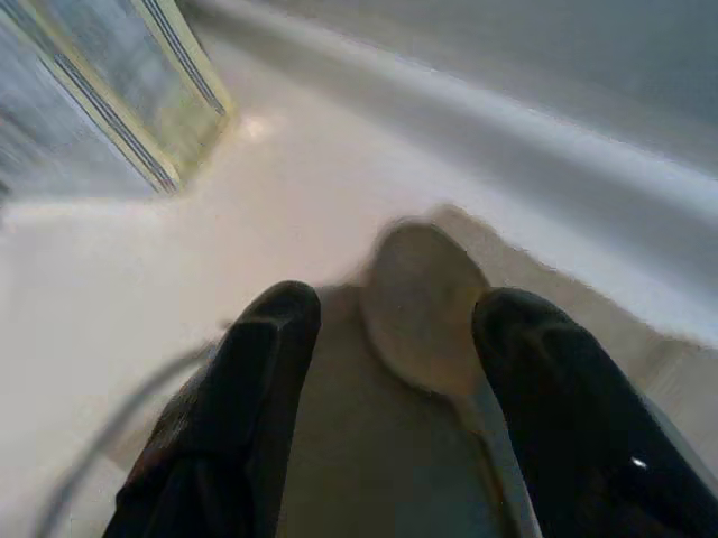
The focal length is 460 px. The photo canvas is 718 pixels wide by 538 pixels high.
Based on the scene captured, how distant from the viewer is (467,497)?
0.11 meters

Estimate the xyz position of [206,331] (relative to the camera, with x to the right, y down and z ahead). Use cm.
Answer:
(-5.7, 2.3, 16.6)

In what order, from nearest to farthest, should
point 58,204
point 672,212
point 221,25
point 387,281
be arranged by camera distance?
point 672,212
point 387,281
point 58,204
point 221,25

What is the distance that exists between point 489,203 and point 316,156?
0.291 ft

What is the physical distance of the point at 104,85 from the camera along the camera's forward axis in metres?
0.19

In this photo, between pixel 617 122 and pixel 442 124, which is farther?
pixel 442 124

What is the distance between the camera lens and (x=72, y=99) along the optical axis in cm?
18.2

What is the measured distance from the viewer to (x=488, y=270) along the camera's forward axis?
6.13 inches

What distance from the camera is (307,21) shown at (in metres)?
0.23

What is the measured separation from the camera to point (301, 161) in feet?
0.72

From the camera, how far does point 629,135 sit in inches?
5.16

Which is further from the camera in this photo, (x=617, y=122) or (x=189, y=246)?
(x=189, y=246)

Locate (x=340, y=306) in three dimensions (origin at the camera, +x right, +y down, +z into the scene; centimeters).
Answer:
(-0.8, 1.3, 15.8)

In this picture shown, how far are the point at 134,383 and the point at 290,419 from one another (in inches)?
4.06

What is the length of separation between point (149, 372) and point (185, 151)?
118 mm

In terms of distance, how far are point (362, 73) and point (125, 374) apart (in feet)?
0.53

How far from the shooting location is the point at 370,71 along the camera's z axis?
207 millimetres

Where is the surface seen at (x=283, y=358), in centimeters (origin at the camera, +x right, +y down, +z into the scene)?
(-1.3, 1.4, 7.3)

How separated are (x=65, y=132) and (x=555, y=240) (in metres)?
0.21

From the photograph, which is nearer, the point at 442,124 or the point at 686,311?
the point at 686,311

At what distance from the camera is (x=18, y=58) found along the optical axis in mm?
165

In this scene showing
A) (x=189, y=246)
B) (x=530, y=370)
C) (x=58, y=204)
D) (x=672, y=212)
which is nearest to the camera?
(x=530, y=370)

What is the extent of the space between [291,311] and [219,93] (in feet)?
0.67
